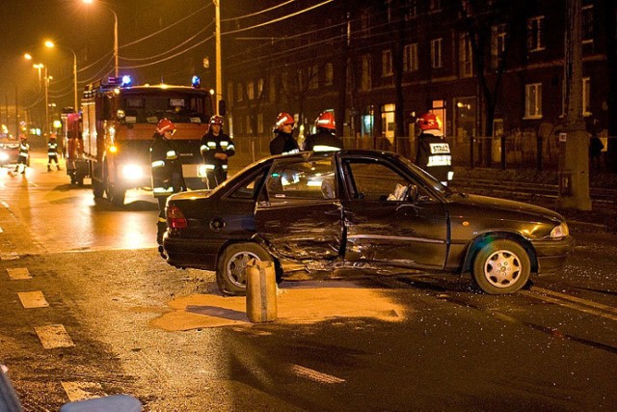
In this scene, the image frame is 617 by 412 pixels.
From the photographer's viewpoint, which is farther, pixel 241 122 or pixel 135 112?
pixel 241 122

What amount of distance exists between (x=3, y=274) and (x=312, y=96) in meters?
54.3

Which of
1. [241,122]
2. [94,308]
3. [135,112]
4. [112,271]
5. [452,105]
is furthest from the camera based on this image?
[241,122]

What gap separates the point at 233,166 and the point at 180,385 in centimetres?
3834

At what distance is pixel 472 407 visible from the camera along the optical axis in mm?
5434

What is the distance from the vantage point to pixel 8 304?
8.85 meters

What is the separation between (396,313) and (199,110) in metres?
12.4

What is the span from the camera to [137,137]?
18.9 metres

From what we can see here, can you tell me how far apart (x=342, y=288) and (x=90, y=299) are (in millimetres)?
2603

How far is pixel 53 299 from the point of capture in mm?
9086

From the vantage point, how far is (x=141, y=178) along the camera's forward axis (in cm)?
1898

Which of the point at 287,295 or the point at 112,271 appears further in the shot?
the point at 112,271

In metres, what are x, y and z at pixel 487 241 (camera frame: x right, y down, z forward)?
(1.75, 0.35, 8.76)

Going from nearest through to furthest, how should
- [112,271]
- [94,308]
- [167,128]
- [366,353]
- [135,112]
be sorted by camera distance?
1. [366,353]
2. [94,308]
3. [112,271]
4. [167,128]
5. [135,112]

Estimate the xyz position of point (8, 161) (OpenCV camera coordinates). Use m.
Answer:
(-13.50, -1.99, 40.16)

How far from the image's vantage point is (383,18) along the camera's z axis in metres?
52.9

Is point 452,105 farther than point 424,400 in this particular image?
Yes

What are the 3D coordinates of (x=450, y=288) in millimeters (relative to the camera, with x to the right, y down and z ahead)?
(1484, 865, 9320)

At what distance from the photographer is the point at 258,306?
25.5ft

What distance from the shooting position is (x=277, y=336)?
24.1 ft

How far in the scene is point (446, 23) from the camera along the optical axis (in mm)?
47156

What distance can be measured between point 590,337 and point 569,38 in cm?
1065

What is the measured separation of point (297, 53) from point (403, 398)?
191 ft
